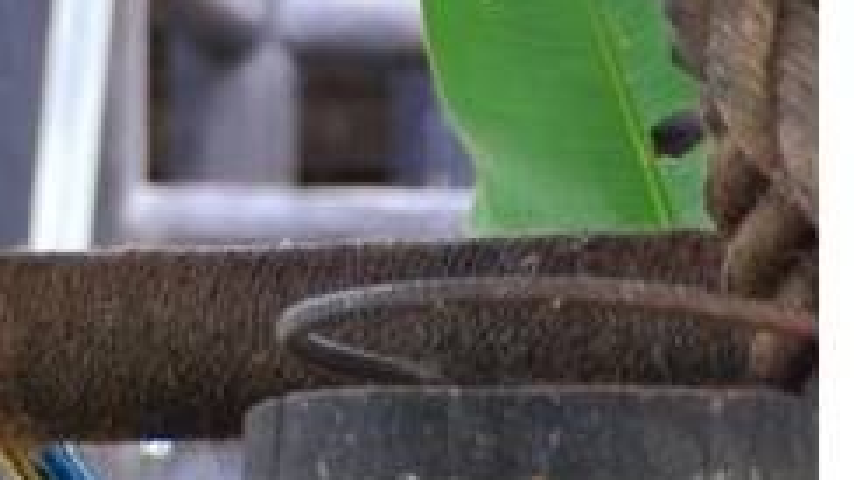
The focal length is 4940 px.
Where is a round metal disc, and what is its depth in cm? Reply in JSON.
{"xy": [533, 471], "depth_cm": 274.4}
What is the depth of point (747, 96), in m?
2.742
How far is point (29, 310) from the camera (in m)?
3.493
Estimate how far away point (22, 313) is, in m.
3.497
